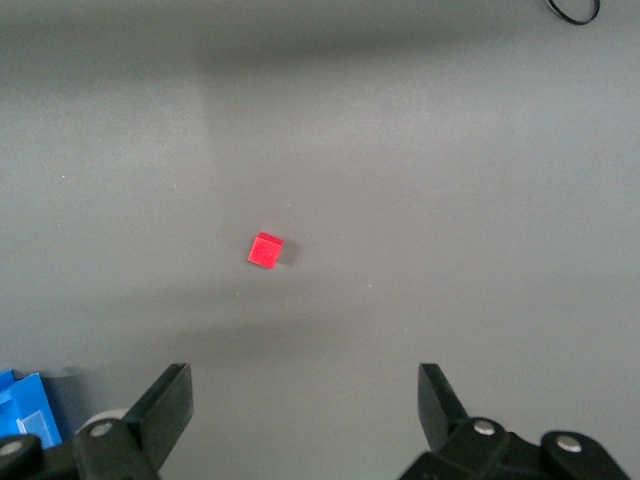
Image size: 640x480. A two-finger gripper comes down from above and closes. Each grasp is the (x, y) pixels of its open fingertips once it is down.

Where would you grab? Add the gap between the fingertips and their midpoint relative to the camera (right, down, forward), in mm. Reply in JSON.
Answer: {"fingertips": [[247, 242], [286, 255]], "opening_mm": 57, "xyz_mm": [-78, 10, 543]}

